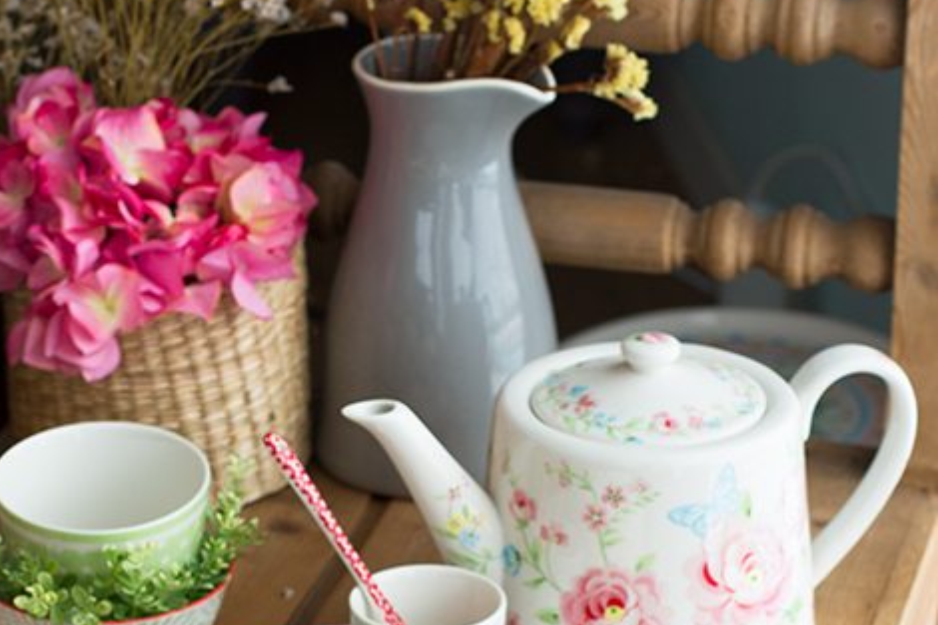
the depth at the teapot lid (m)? 1.45
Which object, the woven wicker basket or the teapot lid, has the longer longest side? woven wicker basket
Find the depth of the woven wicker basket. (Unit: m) 1.60
